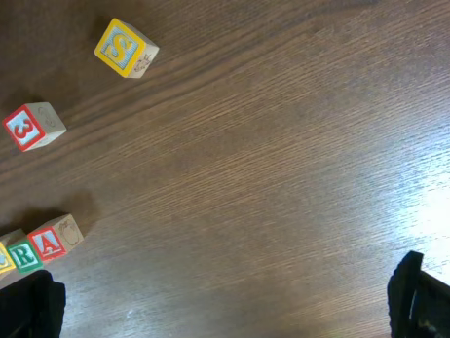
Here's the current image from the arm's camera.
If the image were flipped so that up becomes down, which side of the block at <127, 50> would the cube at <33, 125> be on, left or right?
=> Left
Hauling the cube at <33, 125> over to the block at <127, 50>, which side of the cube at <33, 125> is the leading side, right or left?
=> Right
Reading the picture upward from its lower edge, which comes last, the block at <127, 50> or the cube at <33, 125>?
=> The block
